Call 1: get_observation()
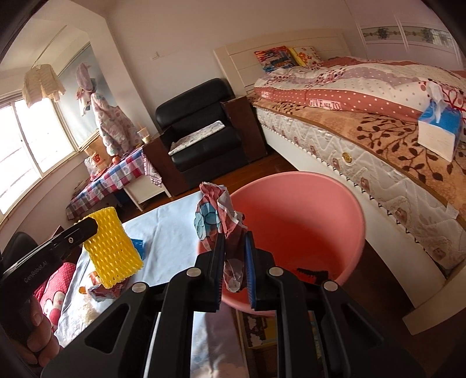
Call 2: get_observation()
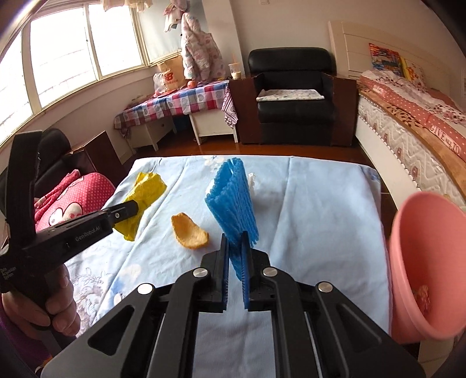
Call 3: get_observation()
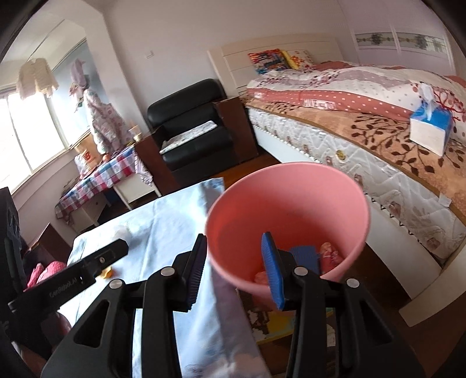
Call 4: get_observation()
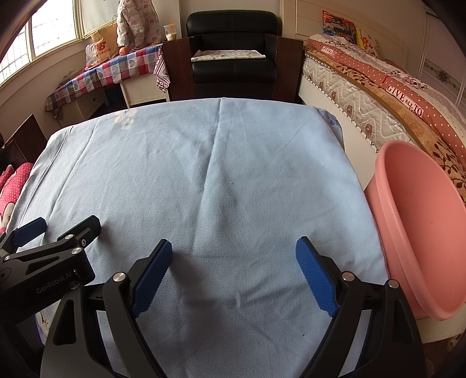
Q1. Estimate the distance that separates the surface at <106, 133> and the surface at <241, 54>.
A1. Estimated: 1189 mm.

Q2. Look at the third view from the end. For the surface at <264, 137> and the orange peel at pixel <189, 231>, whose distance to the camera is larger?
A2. Probably the surface at <264, 137>.

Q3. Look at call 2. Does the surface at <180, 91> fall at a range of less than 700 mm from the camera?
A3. Nope

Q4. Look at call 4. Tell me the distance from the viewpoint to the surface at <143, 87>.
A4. About 1080 mm.

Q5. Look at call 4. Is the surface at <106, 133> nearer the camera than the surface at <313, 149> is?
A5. Nope

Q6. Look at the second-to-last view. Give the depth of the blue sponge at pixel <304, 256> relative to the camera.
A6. Maybe 315 mm.

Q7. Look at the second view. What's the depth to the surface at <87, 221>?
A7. I'd estimate 99 mm.

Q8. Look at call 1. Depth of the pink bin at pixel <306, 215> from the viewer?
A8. Close to 319 mm.

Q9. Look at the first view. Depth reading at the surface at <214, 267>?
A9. Its depth is about 82 mm.

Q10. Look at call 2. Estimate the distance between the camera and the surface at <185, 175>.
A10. About 354 mm from the camera.

